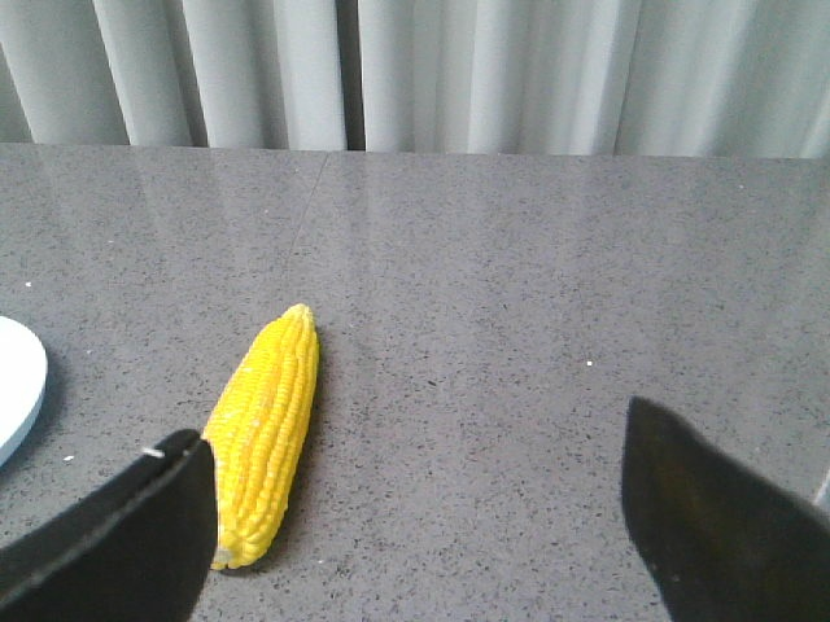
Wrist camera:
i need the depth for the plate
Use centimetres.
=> around 41.1 centimetres
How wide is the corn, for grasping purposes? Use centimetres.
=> around 4.8 centimetres
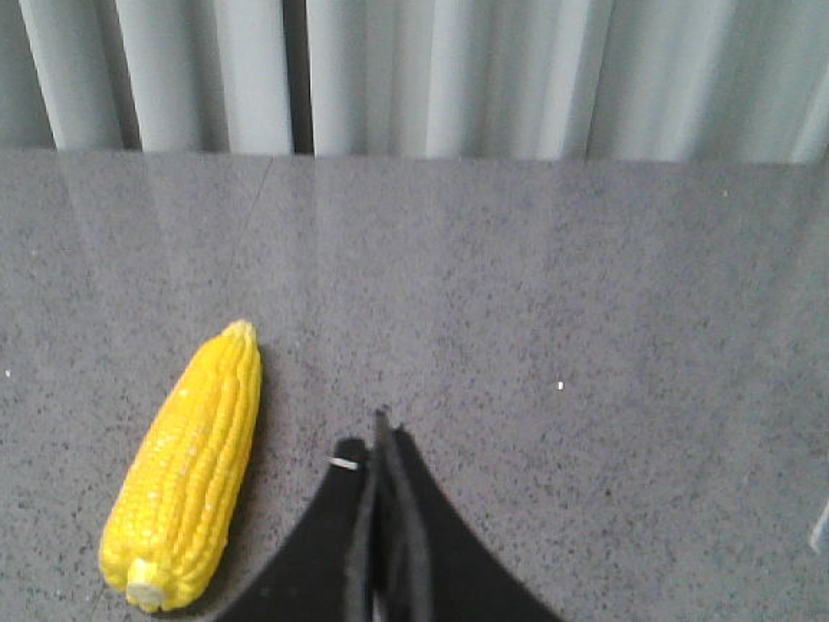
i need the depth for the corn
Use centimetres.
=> around 29.0 centimetres
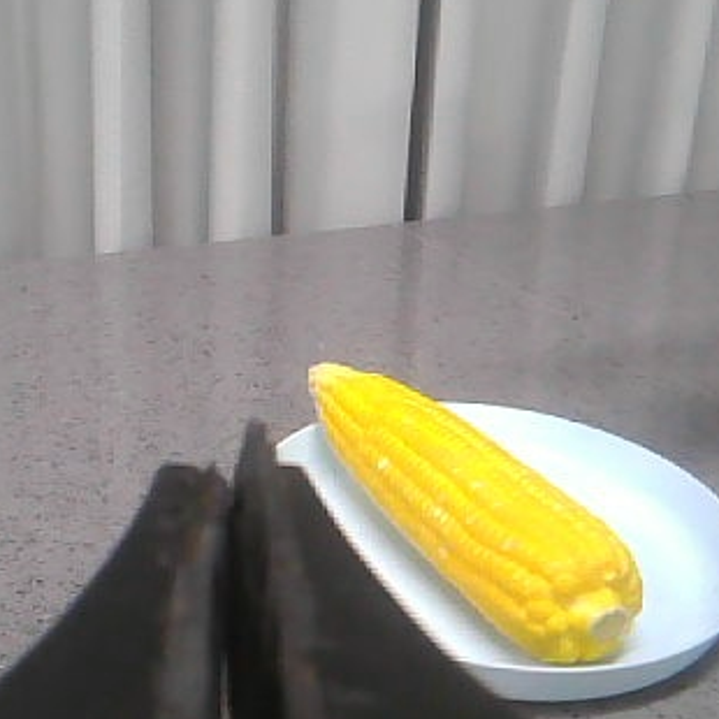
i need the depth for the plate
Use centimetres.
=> around 43.0 centimetres
